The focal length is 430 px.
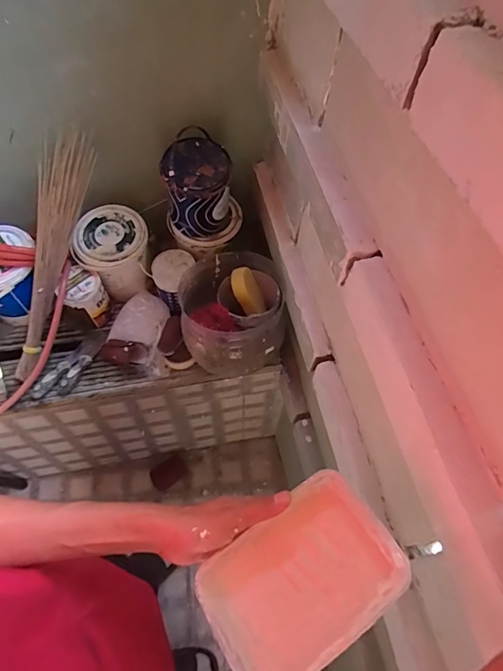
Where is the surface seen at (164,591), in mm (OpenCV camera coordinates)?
(-258, 747, 1309)

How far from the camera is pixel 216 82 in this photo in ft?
2.964

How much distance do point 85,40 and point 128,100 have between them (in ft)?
0.433

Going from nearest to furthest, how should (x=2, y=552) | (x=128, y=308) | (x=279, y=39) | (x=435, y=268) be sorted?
(x=2, y=552) → (x=435, y=268) → (x=279, y=39) → (x=128, y=308)

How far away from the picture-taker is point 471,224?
414 millimetres

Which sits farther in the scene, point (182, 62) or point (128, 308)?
point (128, 308)

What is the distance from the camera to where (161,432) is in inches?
51.64

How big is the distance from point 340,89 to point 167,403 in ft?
2.712

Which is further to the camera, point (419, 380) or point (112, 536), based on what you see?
point (419, 380)

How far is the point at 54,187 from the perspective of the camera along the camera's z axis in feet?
2.905

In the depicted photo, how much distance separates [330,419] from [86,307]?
0.616 m

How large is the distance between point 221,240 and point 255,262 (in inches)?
4.12

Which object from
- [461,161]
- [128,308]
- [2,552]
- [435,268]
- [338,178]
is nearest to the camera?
[461,161]

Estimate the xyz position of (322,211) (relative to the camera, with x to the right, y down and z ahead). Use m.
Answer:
(0.107, -0.189, 0.652)

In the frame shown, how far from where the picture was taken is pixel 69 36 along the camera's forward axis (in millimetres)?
804

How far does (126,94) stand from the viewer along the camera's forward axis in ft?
2.912

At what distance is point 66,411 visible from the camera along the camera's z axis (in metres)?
1.051

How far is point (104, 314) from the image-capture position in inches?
43.71

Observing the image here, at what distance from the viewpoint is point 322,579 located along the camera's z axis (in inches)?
16.44

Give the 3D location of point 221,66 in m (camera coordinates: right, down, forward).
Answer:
(-0.063, -0.560, 0.871)

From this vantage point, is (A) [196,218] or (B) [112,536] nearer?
(B) [112,536]

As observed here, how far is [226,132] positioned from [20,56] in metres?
0.451

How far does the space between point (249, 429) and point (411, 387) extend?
101.7 cm
